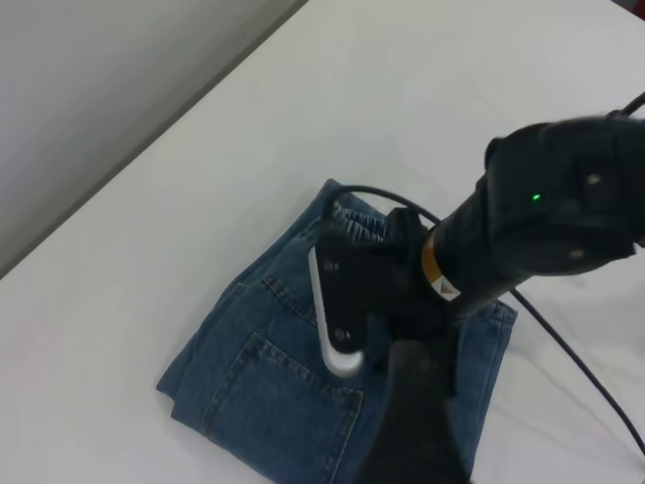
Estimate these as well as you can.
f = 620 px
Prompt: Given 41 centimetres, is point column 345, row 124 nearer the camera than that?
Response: no

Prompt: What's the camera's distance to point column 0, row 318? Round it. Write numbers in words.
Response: fifty-nine centimetres

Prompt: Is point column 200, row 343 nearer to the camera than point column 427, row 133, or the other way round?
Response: point column 200, row 343

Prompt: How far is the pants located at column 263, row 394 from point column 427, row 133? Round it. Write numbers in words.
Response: thirty-four centimetres

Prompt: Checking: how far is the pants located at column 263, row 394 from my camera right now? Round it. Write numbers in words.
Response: fifty-four centimetres

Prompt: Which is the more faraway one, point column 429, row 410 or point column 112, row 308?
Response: point column 112, row 308

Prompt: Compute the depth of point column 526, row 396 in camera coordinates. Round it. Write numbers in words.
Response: fifty-eight centimetres

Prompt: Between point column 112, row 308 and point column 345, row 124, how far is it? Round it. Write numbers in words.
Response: thirty-one centimetres

